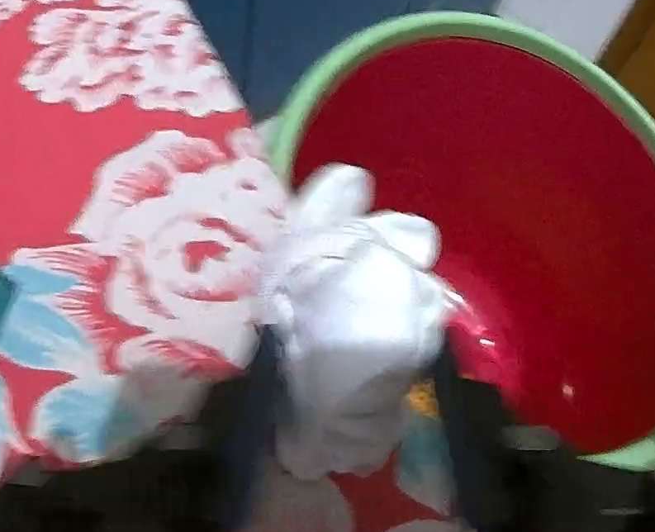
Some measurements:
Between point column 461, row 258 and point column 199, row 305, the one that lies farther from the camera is point column 461, row 258.
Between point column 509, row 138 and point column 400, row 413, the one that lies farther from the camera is point column 509, row 138.
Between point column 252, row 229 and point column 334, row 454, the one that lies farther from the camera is point column 252, row 229.
